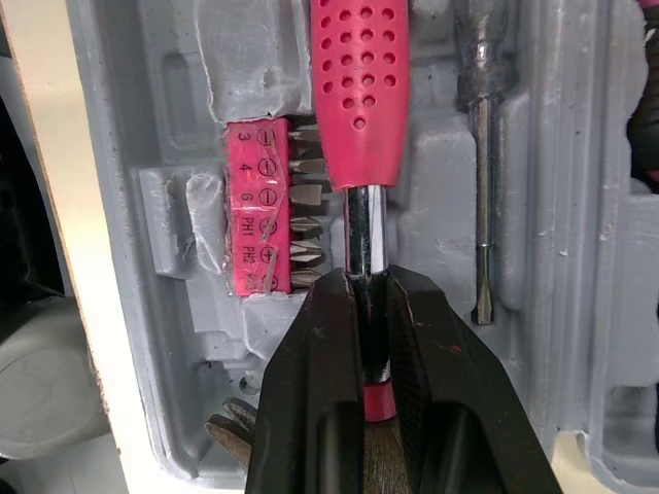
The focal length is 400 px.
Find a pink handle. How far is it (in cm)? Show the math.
Pixel: (360, 38)
Edge pixels: (315, 95), (407, 92)
Size in pixels = √((407 - 315)² + (95 - 92)²) = 92 px
Actual size ≈ 2.1 cm
Depth = focal length × actual size / size in pixels = 400 × 2.1 / 92 = 9.1 cm
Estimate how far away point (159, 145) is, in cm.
11.7
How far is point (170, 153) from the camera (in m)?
0.118
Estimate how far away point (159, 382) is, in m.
0.120
